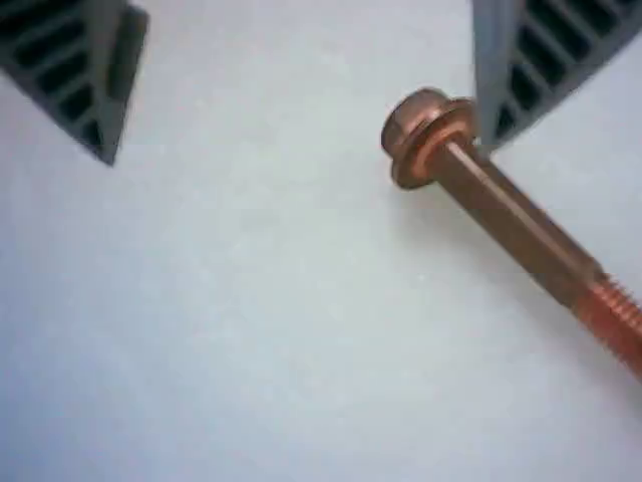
what is distance of point (628, 402) to the camera
I need it in centimetres. Leave out the unit.
23.7
What is the true 3D distance from point (627, 389) to point (630, 460) in centimetres? Leave out the unit.
5.5
Is the gap between the camera and point (627, 389) smaller than 50 cm? Answer yes or no.
Yes.
Depth of point (630, 460) from the viewer in centimetres? Leave out the unit.
25.4
